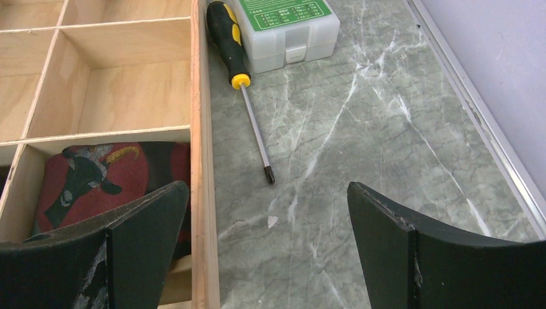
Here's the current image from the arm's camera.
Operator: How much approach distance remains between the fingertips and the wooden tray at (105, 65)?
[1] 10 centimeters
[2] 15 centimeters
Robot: 2
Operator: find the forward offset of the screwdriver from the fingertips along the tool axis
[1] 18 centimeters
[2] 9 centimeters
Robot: 1
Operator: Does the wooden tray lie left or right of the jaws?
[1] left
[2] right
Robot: 1
